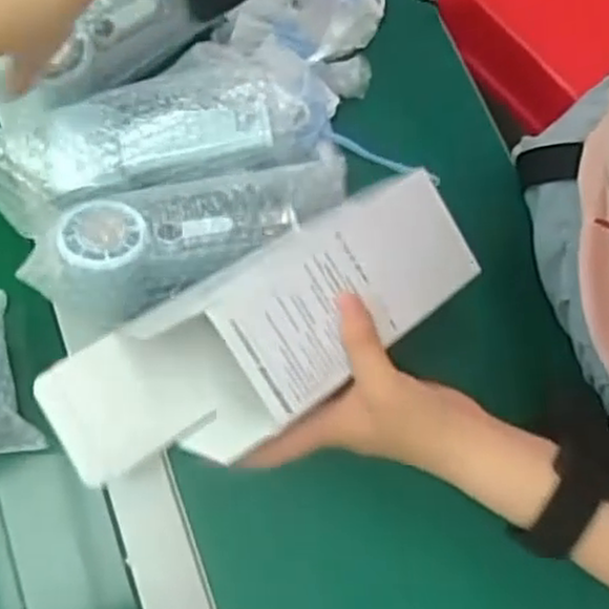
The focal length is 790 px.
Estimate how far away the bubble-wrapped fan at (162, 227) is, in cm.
49.5
